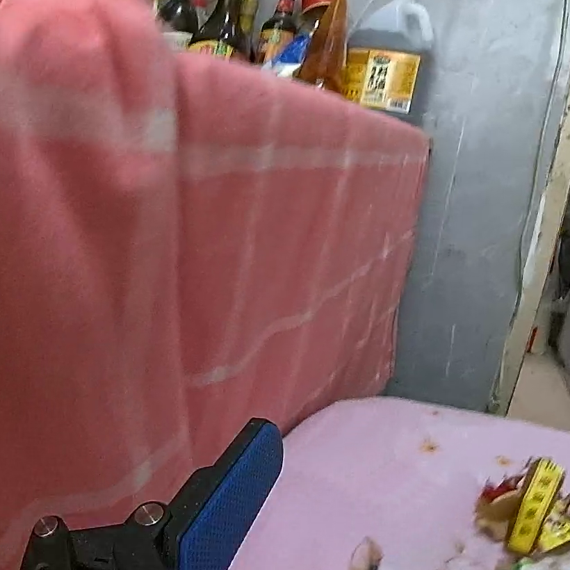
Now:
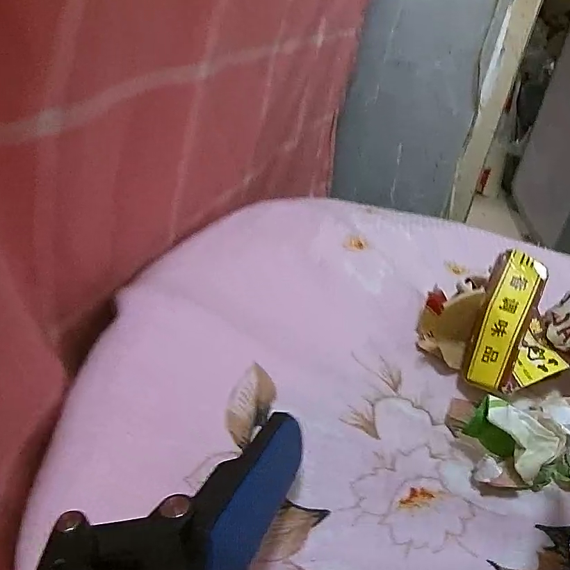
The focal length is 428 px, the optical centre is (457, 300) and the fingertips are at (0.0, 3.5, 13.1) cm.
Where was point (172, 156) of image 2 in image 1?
[284, 377]
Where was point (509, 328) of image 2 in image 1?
[538, 513]
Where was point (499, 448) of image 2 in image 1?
out of view
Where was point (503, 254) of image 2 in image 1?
[534, 462]
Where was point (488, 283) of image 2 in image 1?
[524, 483]
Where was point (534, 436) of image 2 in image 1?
out of view
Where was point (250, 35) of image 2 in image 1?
[336, 276]
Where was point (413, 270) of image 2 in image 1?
[471, 464]
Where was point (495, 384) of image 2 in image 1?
[527, 550]
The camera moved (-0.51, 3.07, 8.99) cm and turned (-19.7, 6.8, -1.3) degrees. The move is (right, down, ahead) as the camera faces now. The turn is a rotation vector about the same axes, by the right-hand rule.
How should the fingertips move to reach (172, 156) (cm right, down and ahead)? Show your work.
Match in image 1: (284, 377)
Lens distortion: too large to triangulate
Depth by eye ≈ 18.0 cm
Right of the camera ≈ -15.2 cm
Down from the camera ≈ -7.6 cm
From the fingertips = (right, down, depth) - fingertips = (-15.2, -7.6, 18.0) - (0.0, 3.5, 13.1) = (-15.2, -11.1, 4.9) cm
If I closed now, would that point be between the fingertips? no
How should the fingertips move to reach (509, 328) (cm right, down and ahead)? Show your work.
Match in image 1: (538, 513)
Lens distortion: too large to triangulate
Depth by eye ≈ 17.2 cm
Right of the camera = (x - centre x) * depth / focal length = (509 - 457) * 17.2 / 428 = 2.1 cm
Down from the camera = (y - centre y) * depth / focal length = (328 - 300) * 17.2 / 428 = 1.1 cm
From the fingertips = (right, down, depth) - fingertips = (2.1, 1.1, 17.2) - (0.0, 3.5, 13.1) = (2.1, -2.4, 4.1) cm
If I closed now, would that point be between the fingertips? no
